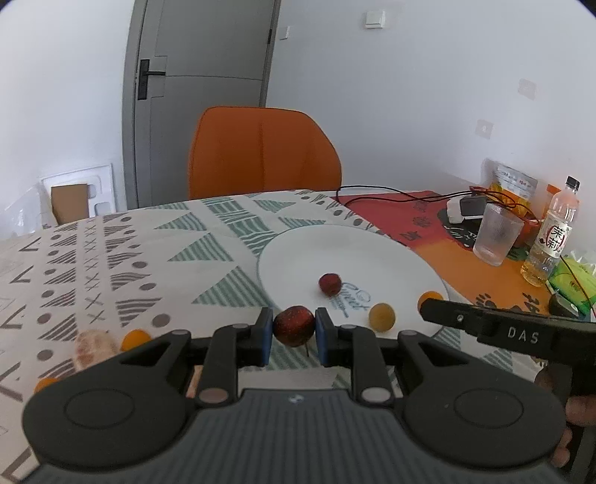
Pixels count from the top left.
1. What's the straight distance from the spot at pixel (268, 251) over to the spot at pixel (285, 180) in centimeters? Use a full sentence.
In the real scene, the spot at pixel (268, 251) and the spot at pixel (285, 180) are separated by 56.4 cm, point to point.
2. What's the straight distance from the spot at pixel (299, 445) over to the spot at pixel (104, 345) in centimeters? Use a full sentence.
In the real scene, the spot at pixel (299, 445) and the spot at pixel (104, 345) are separated by 21.3 cm, point to point.
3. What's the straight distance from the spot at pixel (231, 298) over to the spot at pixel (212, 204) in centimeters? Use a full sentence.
In the real scene, the spot at pixel (231, 298) and the spot at pixel (212, 204) are separated by 23.6 cm, point to point.
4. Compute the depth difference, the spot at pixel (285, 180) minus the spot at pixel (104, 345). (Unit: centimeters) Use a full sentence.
From the camera, the spot at pixel (285, 180) is more distant than the spot at pixel (104, 345) by 63.7 cm.
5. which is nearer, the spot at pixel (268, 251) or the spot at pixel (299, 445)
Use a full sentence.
Comparing the spot at pixel (268, 251) and the spot at pixel (299, 445), the smaller distance from the camera belongs to the spot at pixel (299, 445).
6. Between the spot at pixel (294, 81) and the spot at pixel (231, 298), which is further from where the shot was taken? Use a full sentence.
For the spot at pixel (231, 298) versus the spot at pixel (294, 81), the deeper object is the spot at pixel (294, 81).
